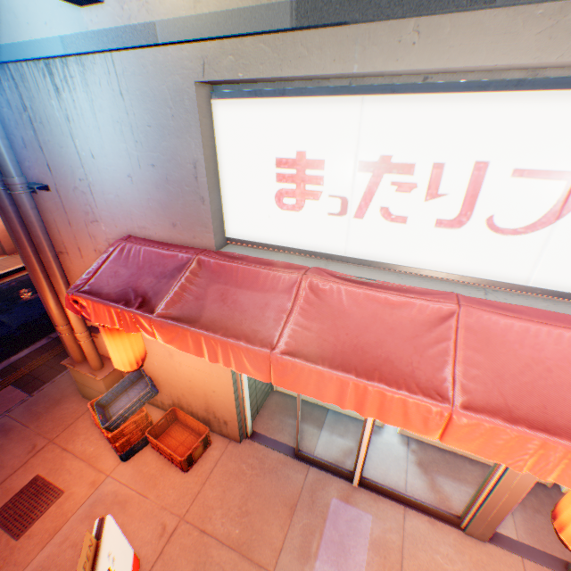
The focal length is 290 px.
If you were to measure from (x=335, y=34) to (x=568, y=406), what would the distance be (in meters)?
2.97

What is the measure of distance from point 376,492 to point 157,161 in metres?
5.58

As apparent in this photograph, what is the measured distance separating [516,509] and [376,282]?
4.59 metres

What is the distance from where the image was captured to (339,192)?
2.70m

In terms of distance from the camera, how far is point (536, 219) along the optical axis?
86.9 inches

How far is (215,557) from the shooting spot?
12.6 feet

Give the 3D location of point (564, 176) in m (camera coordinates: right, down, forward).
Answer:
(1.98, -0.78, 2.03)

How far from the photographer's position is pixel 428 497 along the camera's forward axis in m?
4.46

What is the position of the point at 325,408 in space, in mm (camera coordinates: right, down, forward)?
(813, 2511, 5844)

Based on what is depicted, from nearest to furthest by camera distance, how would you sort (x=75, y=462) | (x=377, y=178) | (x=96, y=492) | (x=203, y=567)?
1. (x=377, y=178)
2. (x=203, y=567)
3. (x=96, y=492)
4. (x=75, y=462)

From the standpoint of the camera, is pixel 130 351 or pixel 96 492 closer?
pixel 130 351

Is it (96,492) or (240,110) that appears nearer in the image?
(240,110)

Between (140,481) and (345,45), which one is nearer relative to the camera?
(345,45)

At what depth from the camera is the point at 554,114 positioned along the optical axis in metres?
1.91

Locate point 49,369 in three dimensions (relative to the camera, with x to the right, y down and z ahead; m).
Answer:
(-5.56, 1.99, 6.73)

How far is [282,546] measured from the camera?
3.94 meters

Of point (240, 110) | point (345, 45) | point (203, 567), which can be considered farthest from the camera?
point (203, 567)

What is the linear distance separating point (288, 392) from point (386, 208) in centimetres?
472

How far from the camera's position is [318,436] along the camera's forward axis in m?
5.31

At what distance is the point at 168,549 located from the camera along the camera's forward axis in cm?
391

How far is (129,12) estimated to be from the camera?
2479 millimetres

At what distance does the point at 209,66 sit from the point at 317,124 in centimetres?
103

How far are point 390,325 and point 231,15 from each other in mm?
2752
